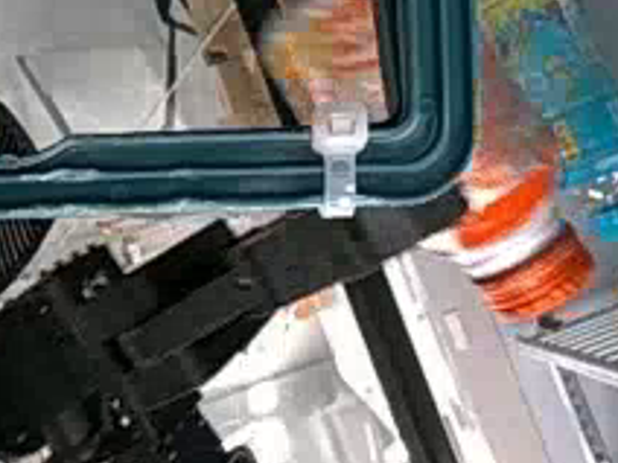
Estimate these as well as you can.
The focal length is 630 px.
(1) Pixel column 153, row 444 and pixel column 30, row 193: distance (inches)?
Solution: The direct distance between pixel column 153, row 444 and pixel column 30, row 193 works out to 9.2 inches.
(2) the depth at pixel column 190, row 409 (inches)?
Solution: Pixel column 190, row 409 has a depth from the camera of 12.5 inches.
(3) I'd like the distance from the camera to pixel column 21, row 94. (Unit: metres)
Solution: The depth of pixel column 21, row 94 is 0.708 metres.
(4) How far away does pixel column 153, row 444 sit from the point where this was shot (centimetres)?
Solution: Measured from the camera, pixel column 153, row 444 is 29.6 centimetres away.
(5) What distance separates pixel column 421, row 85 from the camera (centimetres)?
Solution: Along the camera's viewing axis, pixel column 421, row 85 is 10.0 centimetres out.
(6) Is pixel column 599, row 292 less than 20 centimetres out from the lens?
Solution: No
